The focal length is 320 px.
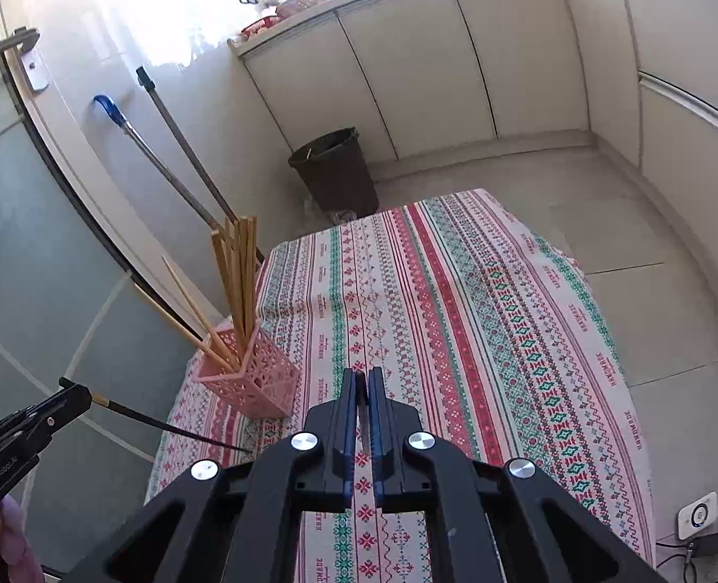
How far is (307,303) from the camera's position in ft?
1.604

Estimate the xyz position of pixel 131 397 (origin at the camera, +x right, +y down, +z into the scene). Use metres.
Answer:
(-0.373, 0.170, 0.407)

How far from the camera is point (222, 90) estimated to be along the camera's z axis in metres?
0.860

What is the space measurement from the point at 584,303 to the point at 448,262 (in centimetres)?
19.2

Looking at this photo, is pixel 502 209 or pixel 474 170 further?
pixel 474 170

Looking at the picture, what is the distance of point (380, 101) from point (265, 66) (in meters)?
0.469

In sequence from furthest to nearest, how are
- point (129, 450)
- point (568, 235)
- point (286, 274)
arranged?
1. point (568, 235)
2. point (286, 274)
3. point (129, 450)

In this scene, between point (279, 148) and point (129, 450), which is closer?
point (129, 450)

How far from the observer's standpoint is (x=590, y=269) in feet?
2.044

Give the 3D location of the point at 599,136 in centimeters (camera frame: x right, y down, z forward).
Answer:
(91.0, -60.0, 85.3)

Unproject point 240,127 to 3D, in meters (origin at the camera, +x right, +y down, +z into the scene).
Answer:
(-0.405, -0.566, 0.946)

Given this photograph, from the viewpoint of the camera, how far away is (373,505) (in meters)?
0.252

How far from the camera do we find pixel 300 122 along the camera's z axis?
113.2 centimetres

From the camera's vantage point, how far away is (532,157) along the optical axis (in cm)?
104.8

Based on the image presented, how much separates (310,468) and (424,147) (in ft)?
4.137

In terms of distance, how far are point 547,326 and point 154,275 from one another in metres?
0.613

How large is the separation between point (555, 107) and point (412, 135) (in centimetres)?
58.1

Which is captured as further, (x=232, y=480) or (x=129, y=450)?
(x=129, y=450)

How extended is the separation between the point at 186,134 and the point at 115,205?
416mm

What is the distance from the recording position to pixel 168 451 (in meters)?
0.384

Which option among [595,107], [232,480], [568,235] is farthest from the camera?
[595,107]

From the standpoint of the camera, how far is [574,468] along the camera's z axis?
199 millimetres

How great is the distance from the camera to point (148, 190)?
0.578 metres
